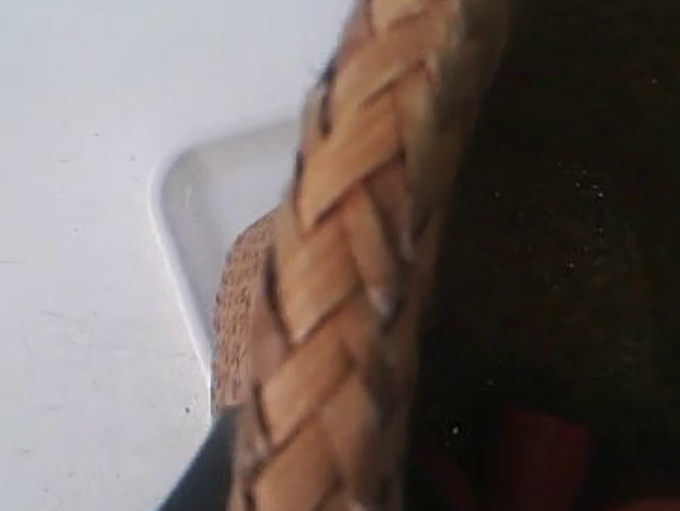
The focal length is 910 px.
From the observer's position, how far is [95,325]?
1.172ft

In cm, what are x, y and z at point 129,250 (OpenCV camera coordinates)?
(-8.6, -0.2, 37.0)

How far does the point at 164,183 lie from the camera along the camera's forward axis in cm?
38.1

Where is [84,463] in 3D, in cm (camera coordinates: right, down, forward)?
(-9.5, 7.7, 34.1)

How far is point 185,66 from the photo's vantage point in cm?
40.4

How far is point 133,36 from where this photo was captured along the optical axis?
40.1cm

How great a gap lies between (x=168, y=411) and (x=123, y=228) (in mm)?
77

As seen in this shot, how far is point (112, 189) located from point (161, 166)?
23mm

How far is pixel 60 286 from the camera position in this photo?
1.177 feet

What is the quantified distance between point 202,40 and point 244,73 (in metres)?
0.03

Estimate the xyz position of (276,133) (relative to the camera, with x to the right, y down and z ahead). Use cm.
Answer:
(-2.8, -5.4, 40.4)

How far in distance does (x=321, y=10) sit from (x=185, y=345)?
0.17m

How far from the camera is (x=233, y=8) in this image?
42.0cm

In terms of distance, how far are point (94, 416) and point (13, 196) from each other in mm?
95

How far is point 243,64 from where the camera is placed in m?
0.41

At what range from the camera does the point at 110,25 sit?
40.0 centimetres

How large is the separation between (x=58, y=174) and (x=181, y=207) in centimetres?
5.2

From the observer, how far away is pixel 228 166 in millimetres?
392
